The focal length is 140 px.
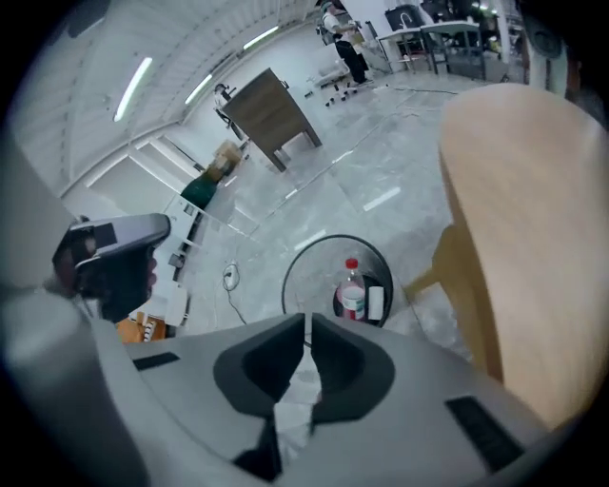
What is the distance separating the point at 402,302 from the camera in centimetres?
37.3

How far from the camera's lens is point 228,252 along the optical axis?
1.120m

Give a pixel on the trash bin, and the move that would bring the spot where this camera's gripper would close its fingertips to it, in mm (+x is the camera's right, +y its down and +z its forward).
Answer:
(338, 237), offset (134, -81, 496)

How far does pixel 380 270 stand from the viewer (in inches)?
17.83

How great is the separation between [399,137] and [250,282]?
49.09 inches

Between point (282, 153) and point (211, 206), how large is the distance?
1840 mm

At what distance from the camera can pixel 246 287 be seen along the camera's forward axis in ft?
2.598

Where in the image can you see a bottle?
(352,292)

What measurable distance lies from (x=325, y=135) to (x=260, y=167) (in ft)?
3.221

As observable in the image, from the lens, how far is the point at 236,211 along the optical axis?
1.439 m

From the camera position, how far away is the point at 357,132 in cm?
90.7

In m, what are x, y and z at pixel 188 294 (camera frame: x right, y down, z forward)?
(-1.392, 0.590, 1.339)

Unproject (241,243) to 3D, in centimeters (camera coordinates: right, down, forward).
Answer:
(-52.6, -0.6, 106.5)

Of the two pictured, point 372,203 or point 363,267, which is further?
point 372,203

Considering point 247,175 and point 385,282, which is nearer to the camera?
point 385,282

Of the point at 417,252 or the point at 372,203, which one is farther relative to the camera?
the point at 372,203

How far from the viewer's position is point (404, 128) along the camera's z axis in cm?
66.8

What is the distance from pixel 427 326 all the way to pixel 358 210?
502 millimetres

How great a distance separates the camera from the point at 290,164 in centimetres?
122.7
